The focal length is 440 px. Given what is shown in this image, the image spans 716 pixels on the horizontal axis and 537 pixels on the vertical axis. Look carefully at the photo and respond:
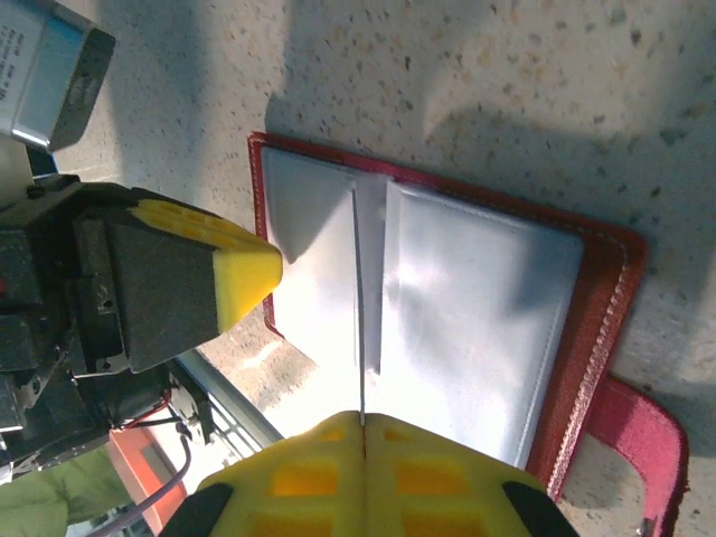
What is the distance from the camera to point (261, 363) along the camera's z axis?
28.1 cm

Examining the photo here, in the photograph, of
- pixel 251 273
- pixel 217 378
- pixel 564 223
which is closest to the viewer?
pixel 564 223

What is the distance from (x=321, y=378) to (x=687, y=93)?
191 mm

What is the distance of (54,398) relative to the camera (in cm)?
37.9

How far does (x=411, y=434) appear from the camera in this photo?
7.9 centimetres

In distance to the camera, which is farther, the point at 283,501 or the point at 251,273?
the point at 251,273

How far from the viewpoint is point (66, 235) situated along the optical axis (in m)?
0.152

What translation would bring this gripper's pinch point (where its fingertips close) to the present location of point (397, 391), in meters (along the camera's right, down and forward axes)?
(0.013, 0.010, 0.074)

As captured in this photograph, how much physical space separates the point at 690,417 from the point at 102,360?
0.623 ft

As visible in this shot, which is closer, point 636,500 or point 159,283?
point 636,500

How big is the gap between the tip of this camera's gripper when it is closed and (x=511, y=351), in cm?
5.4

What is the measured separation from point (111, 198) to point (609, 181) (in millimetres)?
170

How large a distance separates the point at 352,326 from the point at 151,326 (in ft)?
0.250

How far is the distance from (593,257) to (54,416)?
0.435 meters

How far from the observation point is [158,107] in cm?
26.4

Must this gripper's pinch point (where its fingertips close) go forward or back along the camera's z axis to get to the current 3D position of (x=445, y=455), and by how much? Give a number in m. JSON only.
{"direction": "back", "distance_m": 0.022}

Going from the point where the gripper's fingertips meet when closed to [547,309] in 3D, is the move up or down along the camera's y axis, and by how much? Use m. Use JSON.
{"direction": "up", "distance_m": 0.025}

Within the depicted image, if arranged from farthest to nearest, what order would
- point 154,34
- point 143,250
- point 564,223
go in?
point 154,34
point 143,250
point 564,223

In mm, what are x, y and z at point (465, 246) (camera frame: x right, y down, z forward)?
(30, -7, 124)

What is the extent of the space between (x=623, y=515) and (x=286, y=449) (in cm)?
11.2

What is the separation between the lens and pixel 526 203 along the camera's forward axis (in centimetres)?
11.5

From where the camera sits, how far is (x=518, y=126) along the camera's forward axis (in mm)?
111

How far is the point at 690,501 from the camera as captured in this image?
0.111 m

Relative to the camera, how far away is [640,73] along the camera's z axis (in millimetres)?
89

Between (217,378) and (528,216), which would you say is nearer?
(528,216)

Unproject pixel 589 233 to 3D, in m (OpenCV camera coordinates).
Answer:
(0.054, -0.009, 0.103)

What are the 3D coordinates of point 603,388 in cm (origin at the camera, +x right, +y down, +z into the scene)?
(6.4, 3.1, 11.5)
